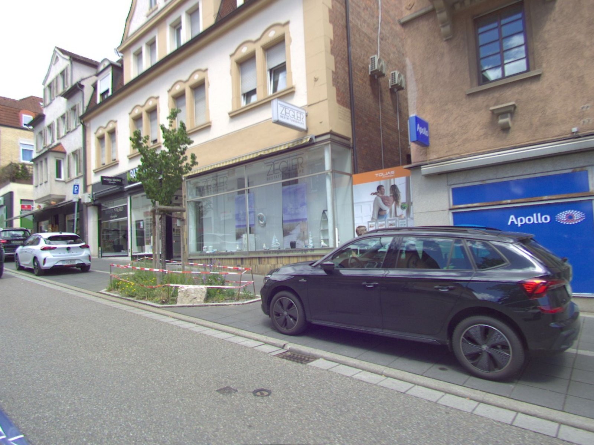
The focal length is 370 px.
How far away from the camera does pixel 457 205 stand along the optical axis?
322 inches

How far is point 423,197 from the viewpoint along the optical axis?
8649 millimetres

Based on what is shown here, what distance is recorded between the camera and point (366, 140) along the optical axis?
12.1 m

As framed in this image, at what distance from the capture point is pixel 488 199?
7802 mm

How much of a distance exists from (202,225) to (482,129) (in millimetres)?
10666

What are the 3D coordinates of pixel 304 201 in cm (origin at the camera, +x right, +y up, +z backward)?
(21, 63, -1169)

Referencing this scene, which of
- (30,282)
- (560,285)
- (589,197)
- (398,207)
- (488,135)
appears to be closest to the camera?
(560,285)

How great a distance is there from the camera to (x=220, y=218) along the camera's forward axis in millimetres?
14330

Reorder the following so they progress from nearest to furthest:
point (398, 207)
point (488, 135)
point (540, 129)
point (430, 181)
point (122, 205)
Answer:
1. point (540, 129)
2. point (488, 135)
3. point (430, 181)
4. point (398, 207)
5. point (122, 205)

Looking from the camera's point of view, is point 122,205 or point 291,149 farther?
point 122,205

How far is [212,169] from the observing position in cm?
1348

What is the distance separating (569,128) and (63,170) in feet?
102

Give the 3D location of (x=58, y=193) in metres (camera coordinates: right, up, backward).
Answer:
(-15.03, 1.81, -22.64)

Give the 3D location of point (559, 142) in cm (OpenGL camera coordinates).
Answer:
(470, 139, -687)

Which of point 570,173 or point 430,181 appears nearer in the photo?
point 570,173

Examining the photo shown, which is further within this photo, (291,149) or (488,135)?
(291,149)

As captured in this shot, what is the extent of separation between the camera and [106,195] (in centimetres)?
1898

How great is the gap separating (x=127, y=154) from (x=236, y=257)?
921 centimetres

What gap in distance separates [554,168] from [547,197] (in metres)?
0.52

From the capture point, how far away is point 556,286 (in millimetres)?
3638

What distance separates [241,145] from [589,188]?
9387 millimetres

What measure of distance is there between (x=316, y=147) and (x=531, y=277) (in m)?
7.97

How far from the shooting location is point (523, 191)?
24.4ft
